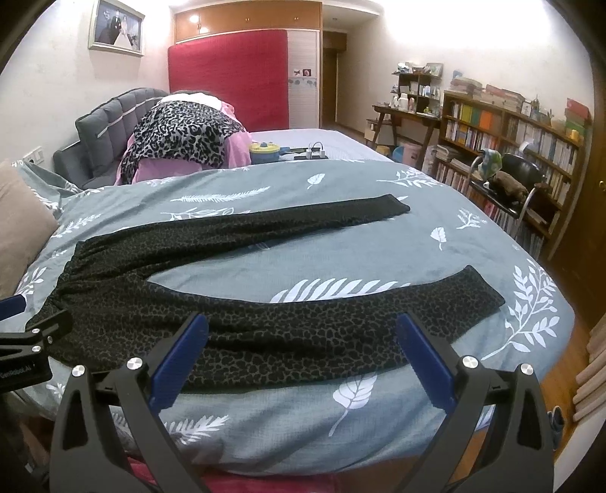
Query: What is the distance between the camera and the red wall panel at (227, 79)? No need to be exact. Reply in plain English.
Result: Somewhere near 8 feet.
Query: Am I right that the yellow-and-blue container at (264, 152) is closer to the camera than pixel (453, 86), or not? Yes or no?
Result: yes
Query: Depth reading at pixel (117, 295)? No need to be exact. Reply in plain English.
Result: Pixel (117, 295) sits about 1 foot away.
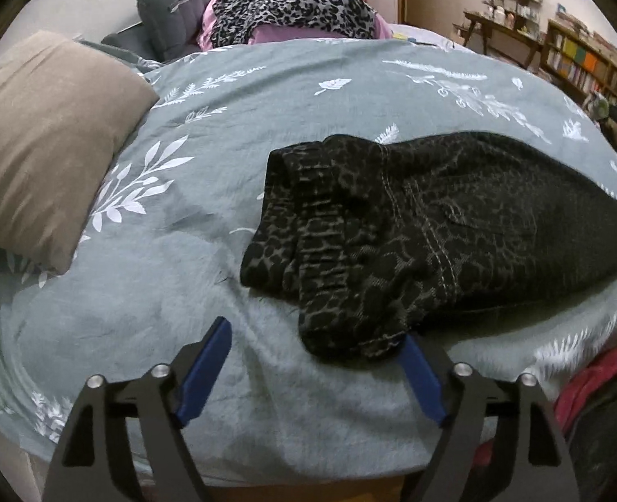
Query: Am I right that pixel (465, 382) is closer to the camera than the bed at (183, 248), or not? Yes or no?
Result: yes
